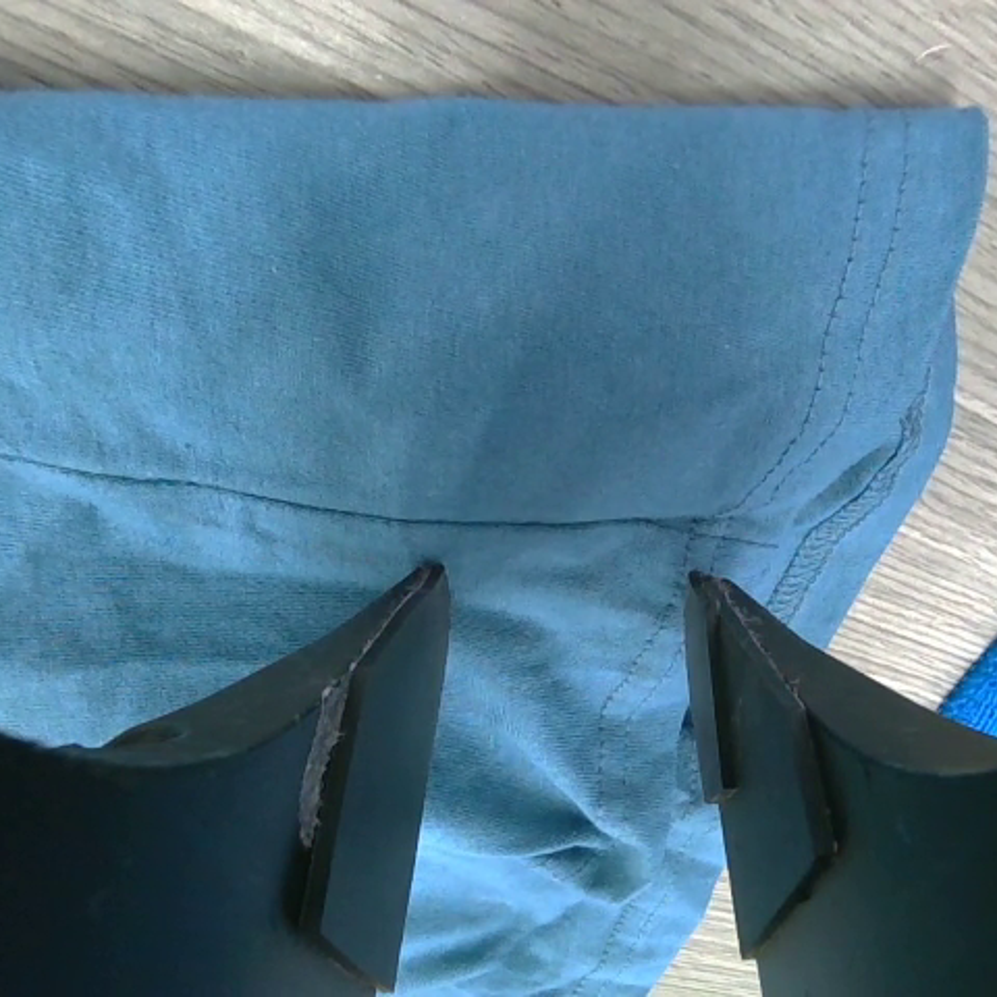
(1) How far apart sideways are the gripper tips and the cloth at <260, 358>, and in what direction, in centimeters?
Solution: Left: 4.6 cm.
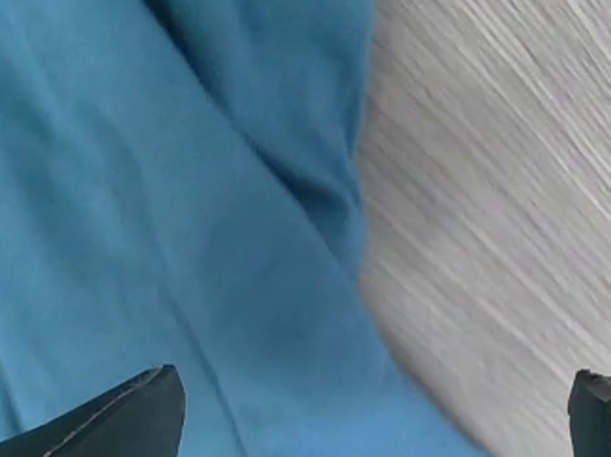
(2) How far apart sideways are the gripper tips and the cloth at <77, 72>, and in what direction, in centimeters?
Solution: Left: 6.8 cm.
